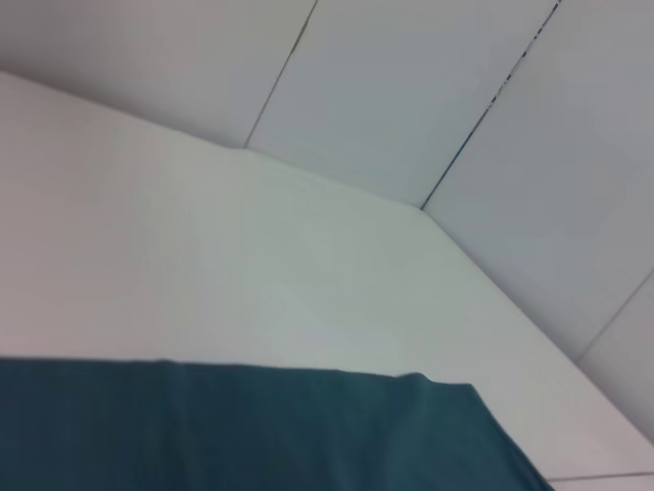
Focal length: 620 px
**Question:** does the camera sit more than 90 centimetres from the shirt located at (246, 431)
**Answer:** No

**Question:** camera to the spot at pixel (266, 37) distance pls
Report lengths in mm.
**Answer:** 827 millimetres

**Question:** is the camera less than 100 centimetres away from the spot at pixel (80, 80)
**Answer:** Yes

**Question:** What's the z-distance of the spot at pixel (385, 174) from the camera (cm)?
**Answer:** 104.7 centimetres

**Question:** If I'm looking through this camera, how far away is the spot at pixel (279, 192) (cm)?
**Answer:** 83.8 centimetres

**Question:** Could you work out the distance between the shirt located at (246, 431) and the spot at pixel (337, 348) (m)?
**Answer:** 0.174 metres

